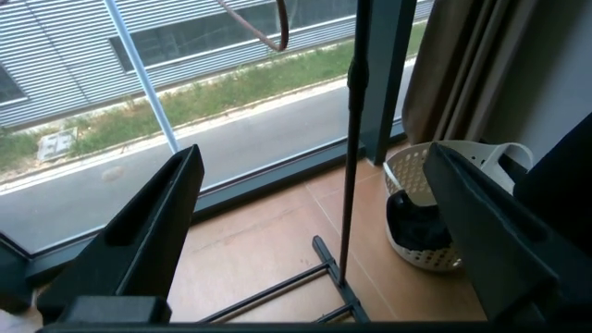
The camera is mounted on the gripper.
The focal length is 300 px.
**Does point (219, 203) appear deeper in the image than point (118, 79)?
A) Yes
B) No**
A

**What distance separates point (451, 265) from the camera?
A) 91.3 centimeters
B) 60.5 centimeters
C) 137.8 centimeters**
A

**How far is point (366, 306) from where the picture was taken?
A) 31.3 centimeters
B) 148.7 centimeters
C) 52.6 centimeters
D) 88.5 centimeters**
D

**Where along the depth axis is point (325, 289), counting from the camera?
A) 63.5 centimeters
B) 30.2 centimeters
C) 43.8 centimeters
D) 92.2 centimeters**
D

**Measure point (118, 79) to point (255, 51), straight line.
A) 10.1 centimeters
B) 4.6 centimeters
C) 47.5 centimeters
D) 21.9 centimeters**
C

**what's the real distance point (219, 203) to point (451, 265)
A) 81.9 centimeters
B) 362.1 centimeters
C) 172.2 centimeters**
A

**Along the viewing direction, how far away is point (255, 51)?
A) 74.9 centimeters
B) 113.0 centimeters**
B

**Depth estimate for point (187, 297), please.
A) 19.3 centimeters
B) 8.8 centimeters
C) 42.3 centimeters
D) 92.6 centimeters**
D

